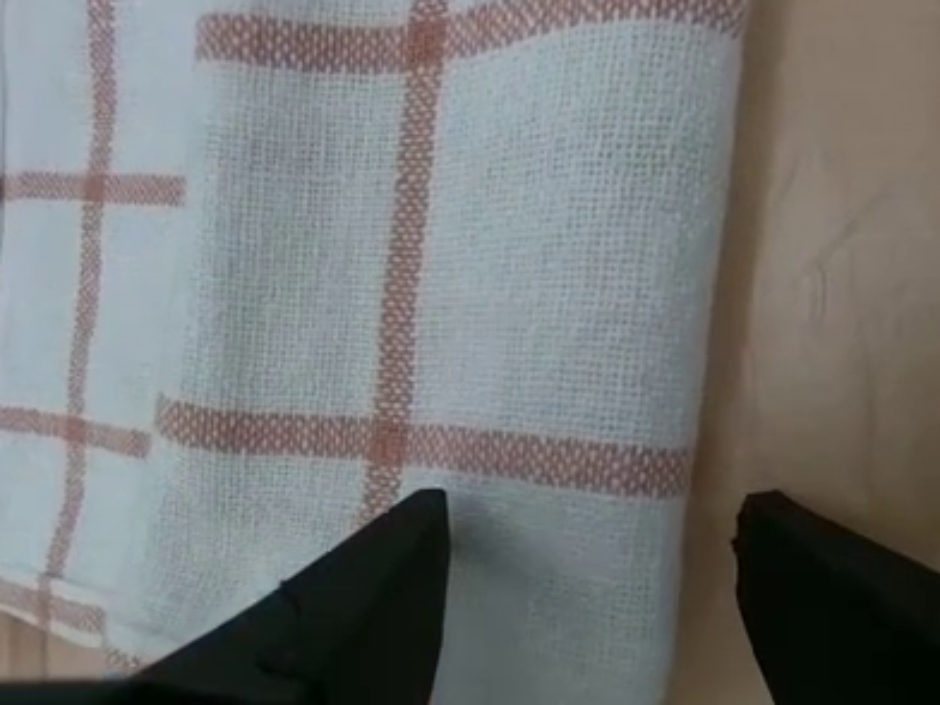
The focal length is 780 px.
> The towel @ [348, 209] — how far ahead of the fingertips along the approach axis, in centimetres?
2.9 centimetres
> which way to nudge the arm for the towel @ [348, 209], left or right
left
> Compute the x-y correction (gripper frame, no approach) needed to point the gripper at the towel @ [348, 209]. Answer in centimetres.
3.9 centimetres left; 4.1 centimetres up
